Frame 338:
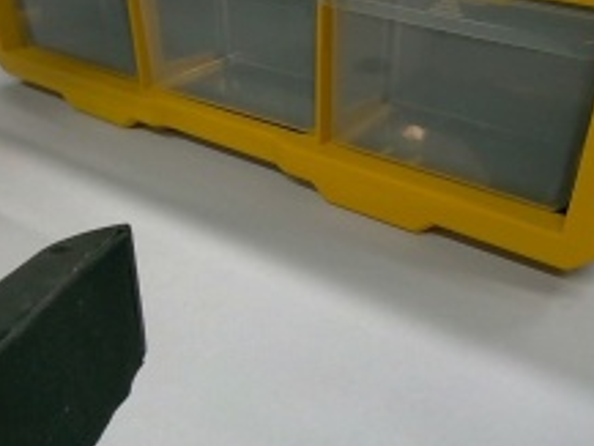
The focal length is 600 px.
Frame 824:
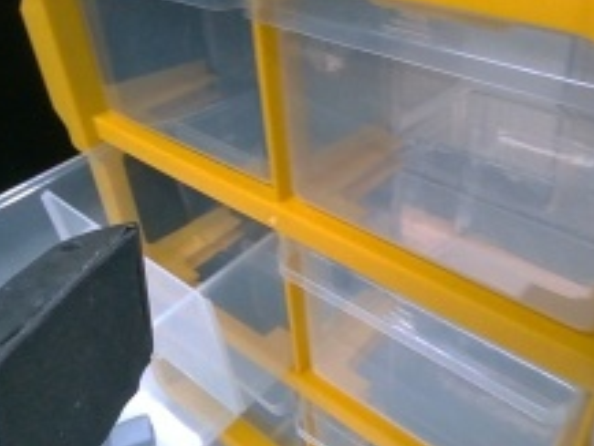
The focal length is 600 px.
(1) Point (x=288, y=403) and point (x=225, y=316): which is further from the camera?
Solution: point (x=288, y=403)
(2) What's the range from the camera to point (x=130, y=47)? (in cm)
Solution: 25 centimeters
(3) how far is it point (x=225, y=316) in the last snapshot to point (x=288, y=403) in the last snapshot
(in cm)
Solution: 8 centimeters
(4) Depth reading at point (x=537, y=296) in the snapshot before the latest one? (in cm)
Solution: 22 centimeters
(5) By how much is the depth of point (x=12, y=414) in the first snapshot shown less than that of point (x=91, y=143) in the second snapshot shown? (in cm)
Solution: 22 centimeters
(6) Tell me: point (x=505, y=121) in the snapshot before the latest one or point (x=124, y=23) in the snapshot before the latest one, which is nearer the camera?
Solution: point (x=505, y=121) in the snapshot before the latest one
